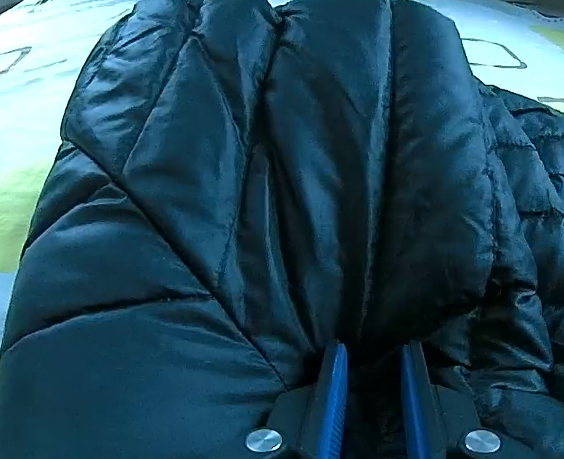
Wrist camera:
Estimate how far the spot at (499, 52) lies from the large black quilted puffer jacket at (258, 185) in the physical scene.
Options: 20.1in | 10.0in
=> 20.1in
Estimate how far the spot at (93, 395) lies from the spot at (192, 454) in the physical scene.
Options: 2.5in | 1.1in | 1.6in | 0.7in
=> 1.1in
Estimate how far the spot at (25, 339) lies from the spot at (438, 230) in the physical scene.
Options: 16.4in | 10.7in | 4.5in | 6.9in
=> 4.5in
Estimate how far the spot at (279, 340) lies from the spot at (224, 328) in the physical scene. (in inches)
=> 0.6in
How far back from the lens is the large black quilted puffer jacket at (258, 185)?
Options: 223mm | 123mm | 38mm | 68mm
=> 123mm
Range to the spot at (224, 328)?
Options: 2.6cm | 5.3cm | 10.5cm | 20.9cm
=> 10.5cm
